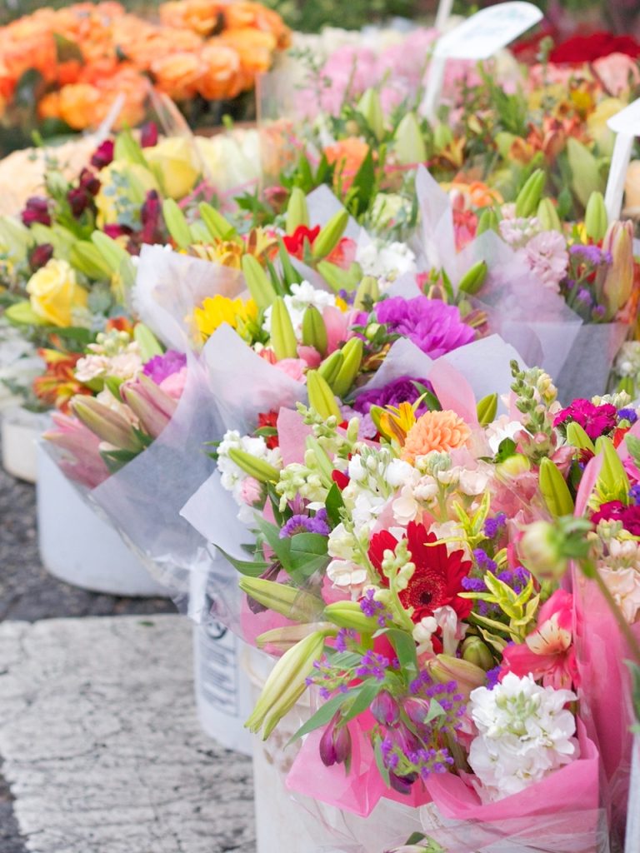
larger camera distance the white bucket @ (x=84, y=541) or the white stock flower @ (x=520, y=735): The white bucket
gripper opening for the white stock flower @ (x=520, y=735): 0.09 meters
